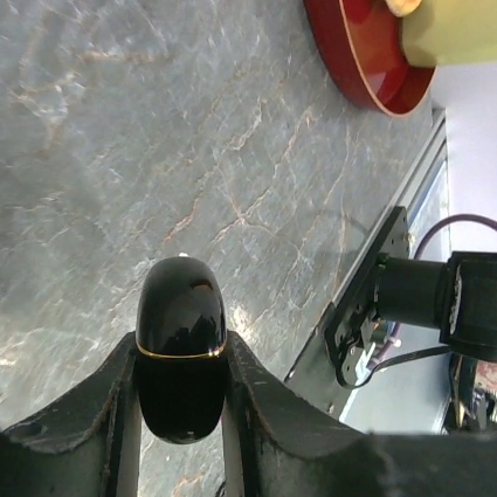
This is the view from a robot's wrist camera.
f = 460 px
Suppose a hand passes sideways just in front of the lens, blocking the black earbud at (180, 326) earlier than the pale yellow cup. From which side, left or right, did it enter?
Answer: Left
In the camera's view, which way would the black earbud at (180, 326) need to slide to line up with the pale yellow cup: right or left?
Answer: Right
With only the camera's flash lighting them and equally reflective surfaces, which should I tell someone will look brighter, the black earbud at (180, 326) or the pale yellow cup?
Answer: The black earbud
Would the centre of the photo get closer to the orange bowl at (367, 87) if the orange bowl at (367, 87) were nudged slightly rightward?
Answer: No
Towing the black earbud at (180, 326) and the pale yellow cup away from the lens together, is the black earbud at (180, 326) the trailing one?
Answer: Yes
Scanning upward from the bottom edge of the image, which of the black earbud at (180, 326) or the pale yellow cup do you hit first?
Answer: The black earbud
